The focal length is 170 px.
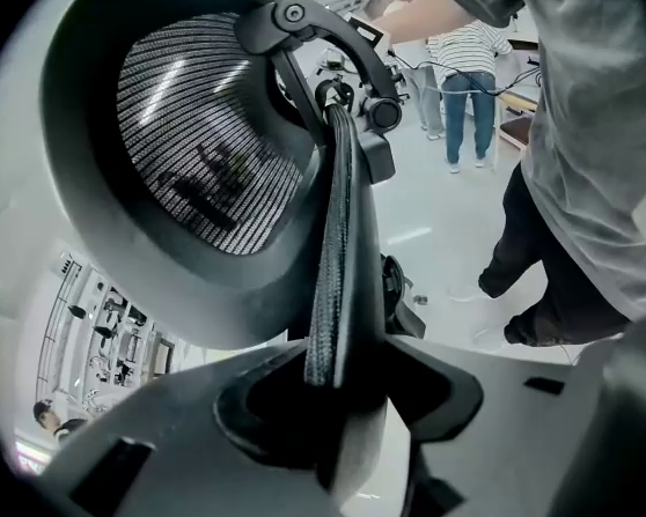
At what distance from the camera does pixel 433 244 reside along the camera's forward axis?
106.1 centimetres

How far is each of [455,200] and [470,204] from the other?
0.121m

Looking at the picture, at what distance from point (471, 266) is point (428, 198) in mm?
672

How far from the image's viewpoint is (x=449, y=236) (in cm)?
101.0

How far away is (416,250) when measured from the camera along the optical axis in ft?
3.664

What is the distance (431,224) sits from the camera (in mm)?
1125

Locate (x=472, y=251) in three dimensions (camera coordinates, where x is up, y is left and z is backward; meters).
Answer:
(0.034, -0.953, -0.877)

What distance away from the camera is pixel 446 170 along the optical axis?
1227 mm

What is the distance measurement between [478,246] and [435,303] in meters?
0.476

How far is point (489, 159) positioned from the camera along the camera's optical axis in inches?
38.19

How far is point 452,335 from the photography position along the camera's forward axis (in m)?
0.781

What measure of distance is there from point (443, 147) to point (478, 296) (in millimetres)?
1539

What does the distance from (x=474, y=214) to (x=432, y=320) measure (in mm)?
816

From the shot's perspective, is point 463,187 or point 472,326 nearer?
point 472,326

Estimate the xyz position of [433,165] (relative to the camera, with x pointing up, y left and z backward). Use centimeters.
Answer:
(88.5, -103.9, -132.5)

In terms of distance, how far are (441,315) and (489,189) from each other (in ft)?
3.432

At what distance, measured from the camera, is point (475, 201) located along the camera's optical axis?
0.971m

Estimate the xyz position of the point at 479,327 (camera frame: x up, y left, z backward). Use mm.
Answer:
(-401, -848, -705)

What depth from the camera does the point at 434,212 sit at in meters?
1.146
